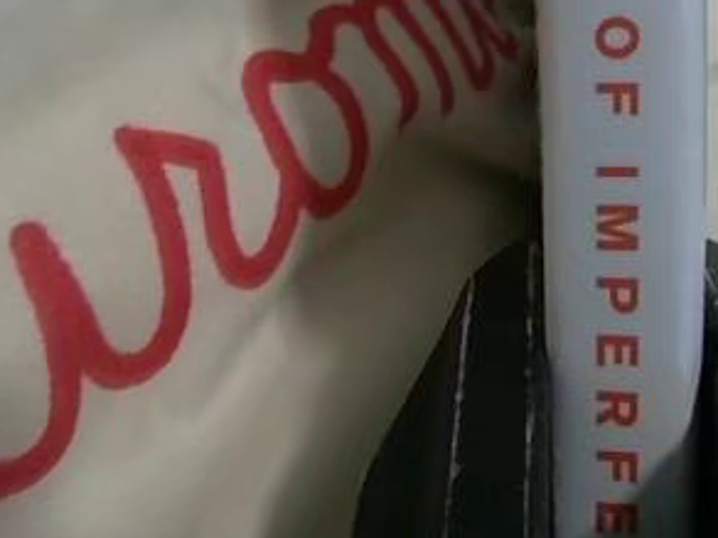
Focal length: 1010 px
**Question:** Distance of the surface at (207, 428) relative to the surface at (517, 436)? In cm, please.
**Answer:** ~2.5 cm

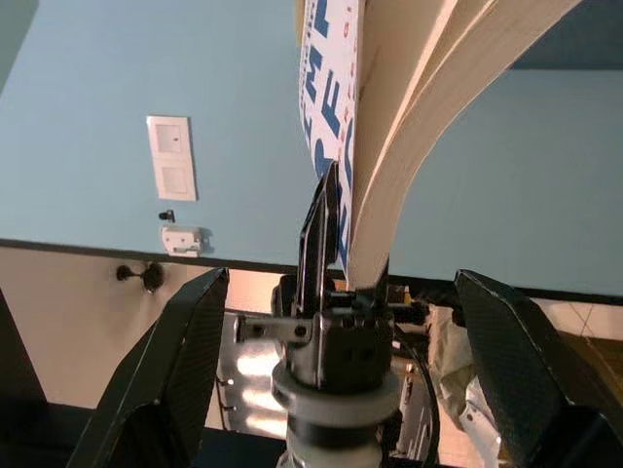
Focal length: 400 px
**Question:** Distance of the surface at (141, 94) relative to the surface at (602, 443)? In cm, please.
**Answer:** ~80.6 cm

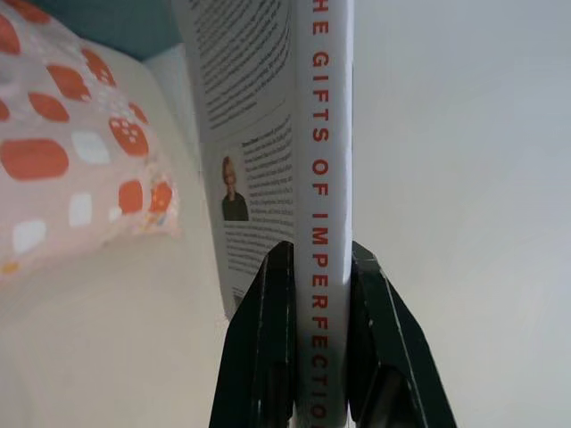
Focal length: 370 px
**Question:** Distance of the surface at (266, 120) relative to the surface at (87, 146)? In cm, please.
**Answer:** ~40.4 cm

